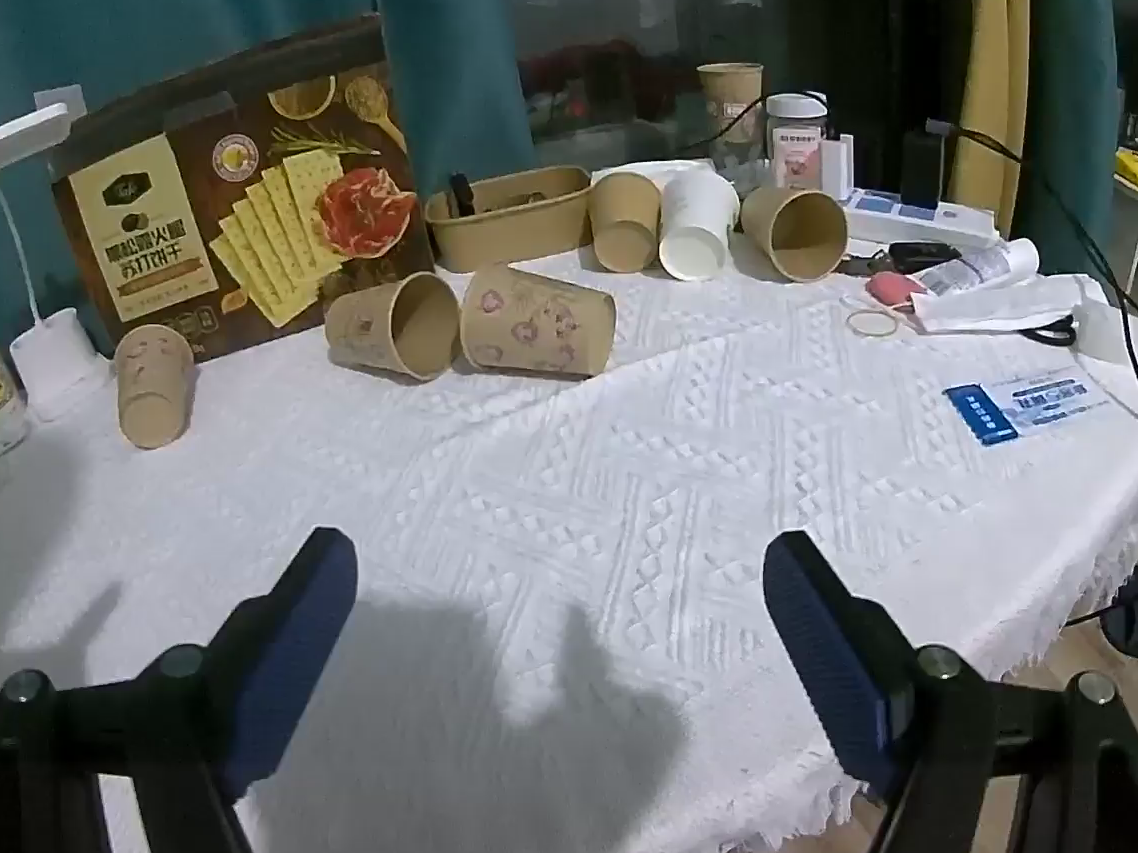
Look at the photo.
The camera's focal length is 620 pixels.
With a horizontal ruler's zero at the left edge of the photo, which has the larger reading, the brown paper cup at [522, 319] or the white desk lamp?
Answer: the brown paper cup
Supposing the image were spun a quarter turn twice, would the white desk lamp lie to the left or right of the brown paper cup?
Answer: right
